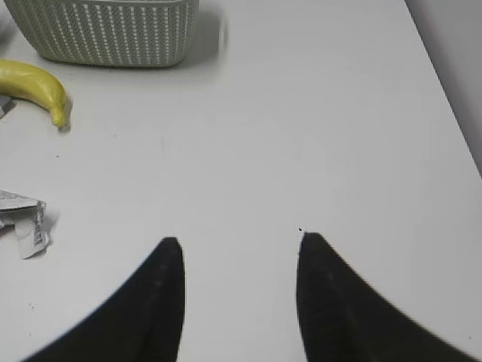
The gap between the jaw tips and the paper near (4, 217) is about 32.1 cm.
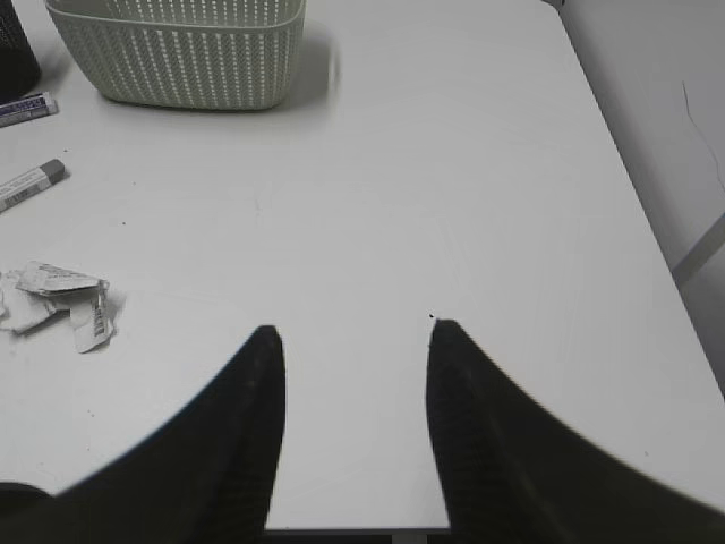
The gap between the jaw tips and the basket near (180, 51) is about 40.4 cm.
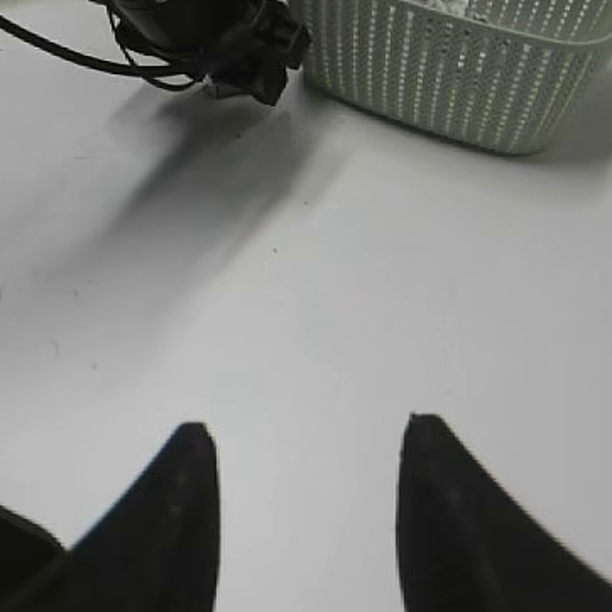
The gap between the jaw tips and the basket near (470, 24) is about 37.4 cm.
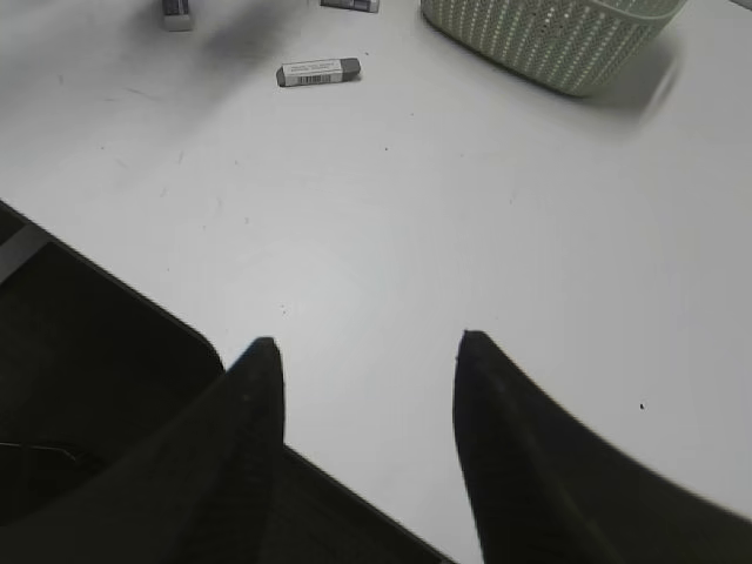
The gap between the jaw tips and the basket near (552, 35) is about 37.9 cm.
